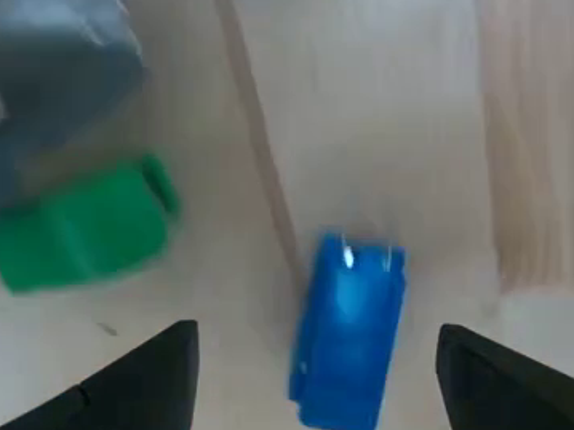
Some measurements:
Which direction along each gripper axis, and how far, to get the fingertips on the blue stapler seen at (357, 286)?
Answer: 0.007 meters to the right, 0.012 meters up, 0.001 meters forward
